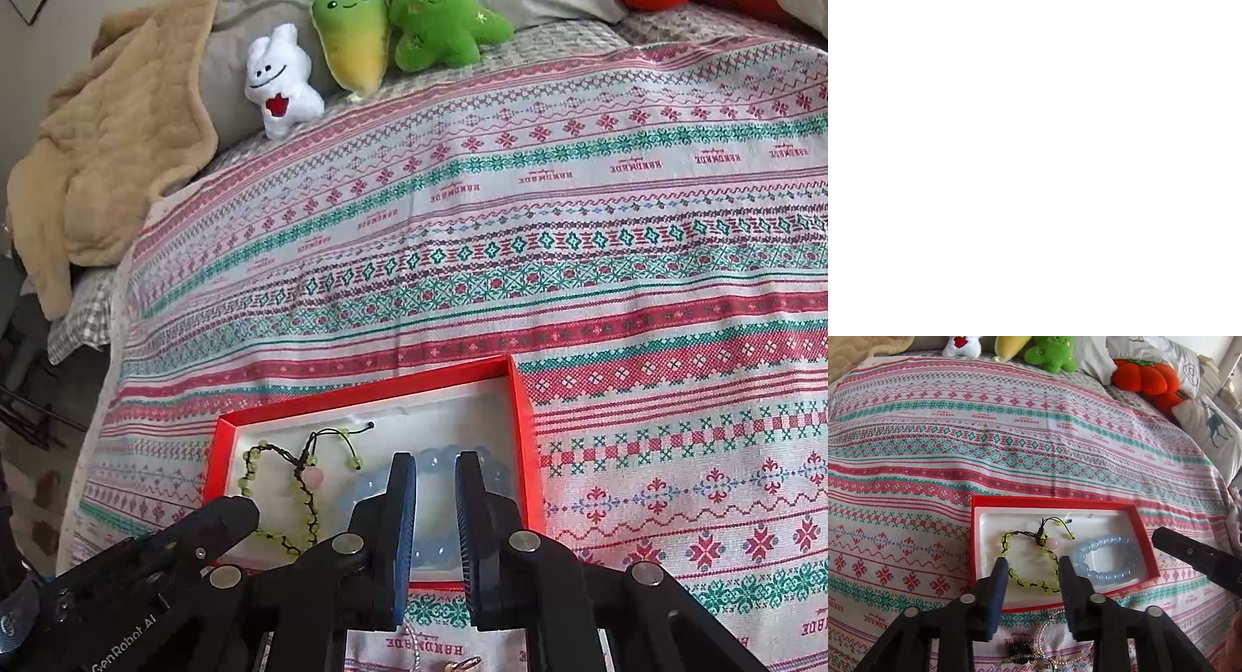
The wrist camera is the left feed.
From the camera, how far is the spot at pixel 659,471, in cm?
Close to 15.6 cm.

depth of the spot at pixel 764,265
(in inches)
It's roughly 6.7 in from the lens.

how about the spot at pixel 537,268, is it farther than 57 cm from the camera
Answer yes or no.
no

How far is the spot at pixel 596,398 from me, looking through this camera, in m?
0.192 m, roughly.

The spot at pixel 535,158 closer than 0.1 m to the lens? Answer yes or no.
no

